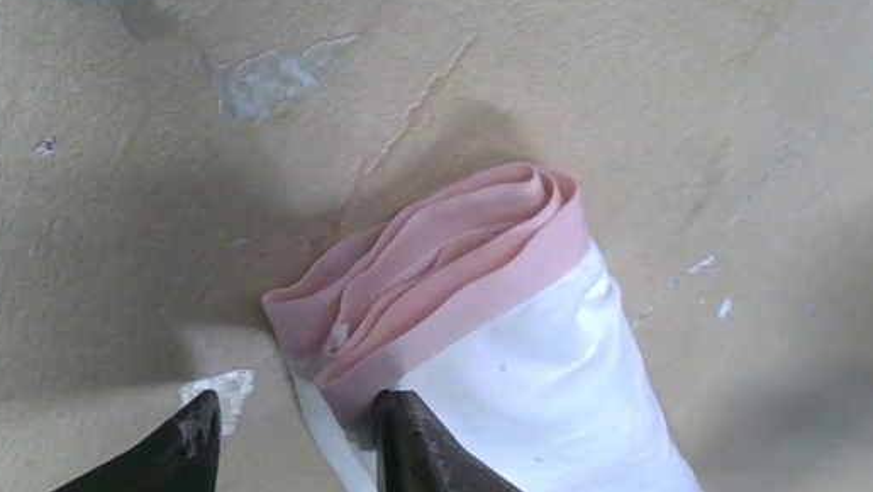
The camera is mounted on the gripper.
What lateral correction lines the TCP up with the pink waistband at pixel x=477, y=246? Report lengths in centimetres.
Just about 3.5 cm right.
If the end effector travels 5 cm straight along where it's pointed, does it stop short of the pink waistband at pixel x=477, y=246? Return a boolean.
false
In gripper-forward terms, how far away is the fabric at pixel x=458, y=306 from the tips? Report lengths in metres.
Something like 0.020 m.
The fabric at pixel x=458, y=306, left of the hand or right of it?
Right, no doubt.
